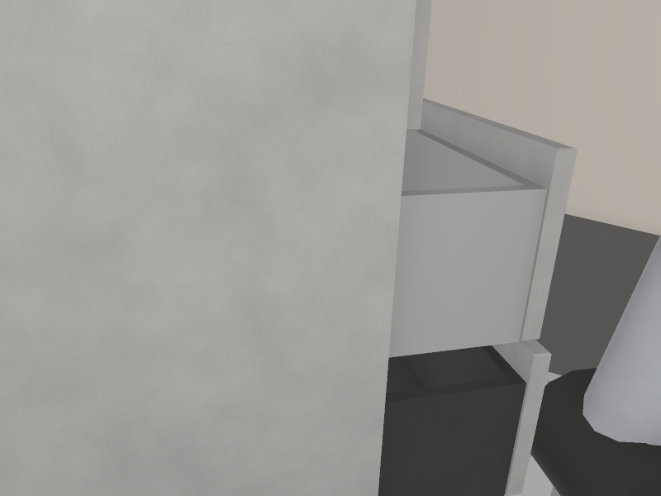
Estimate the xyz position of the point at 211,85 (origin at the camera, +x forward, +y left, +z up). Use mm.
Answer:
(211, 47, 64)

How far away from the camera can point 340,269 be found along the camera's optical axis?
0.256 metres

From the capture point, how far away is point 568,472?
0.377 m

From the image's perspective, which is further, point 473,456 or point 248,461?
point 473,456

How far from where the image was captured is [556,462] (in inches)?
15.30

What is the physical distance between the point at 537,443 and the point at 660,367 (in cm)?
11.5

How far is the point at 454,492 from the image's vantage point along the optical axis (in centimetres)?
35.5

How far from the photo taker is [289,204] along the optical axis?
0.780ft

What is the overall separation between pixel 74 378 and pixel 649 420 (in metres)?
0.341

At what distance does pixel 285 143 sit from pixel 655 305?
0.263 metres

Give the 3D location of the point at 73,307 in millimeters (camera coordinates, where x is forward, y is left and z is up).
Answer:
(232, 111, -25)

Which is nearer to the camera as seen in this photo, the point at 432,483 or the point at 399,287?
the point at 399,287

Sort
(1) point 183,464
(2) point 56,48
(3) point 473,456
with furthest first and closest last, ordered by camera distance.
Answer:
1. (3) point 473,456
2. (1) point 183,464
3. (2) point 56,48

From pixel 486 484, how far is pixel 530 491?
0.221 meters

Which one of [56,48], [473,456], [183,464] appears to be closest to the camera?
[56,48]

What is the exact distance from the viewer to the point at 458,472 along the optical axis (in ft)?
1.142

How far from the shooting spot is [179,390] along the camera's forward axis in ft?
0.855

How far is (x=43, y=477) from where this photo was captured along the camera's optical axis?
261 mm

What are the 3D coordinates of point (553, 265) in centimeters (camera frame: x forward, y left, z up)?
(30.0, -12.4, -1.0)

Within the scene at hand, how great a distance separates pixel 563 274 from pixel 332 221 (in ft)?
8.265

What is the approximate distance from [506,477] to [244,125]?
291 mm

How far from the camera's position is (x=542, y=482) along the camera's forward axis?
55.0 centimetres

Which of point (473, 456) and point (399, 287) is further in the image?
point (473, 456)
